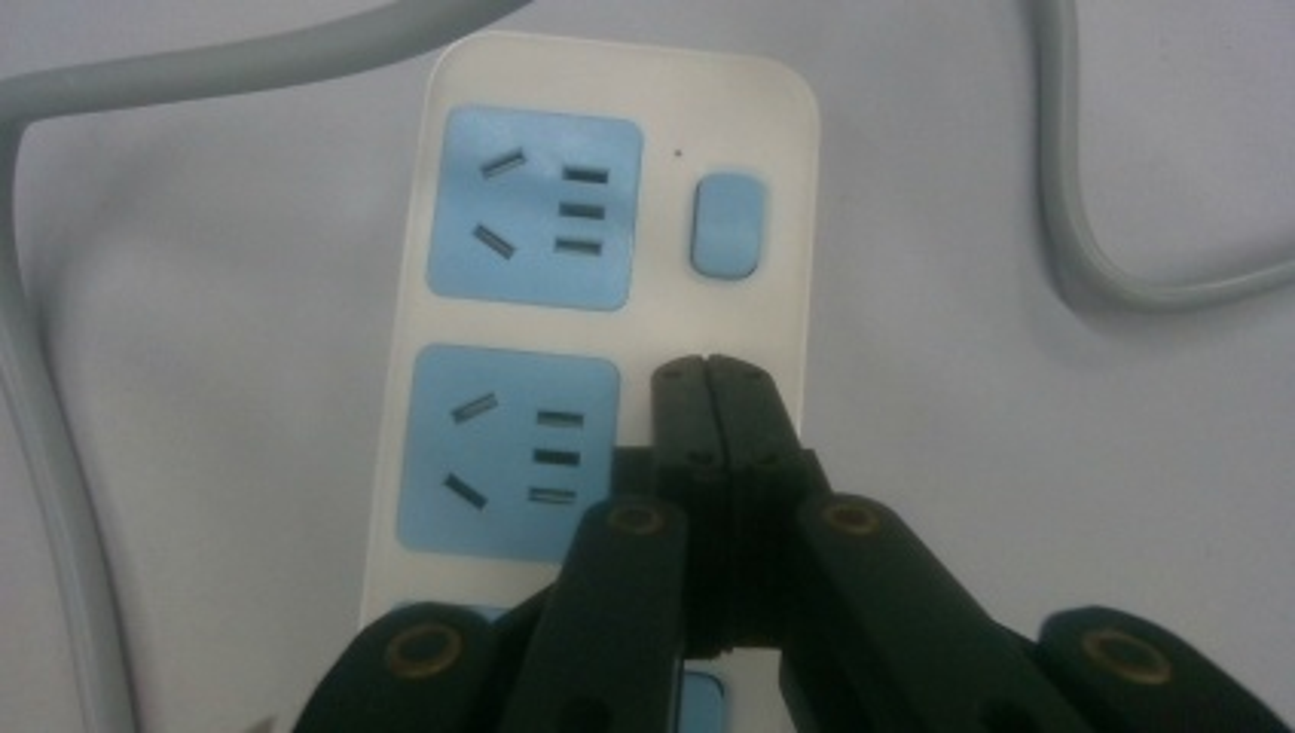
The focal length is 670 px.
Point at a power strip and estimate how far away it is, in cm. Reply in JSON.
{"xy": [609, 239], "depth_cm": 11.3}
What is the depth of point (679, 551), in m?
0.07
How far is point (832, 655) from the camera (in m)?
0.06
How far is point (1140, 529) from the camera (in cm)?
14.3
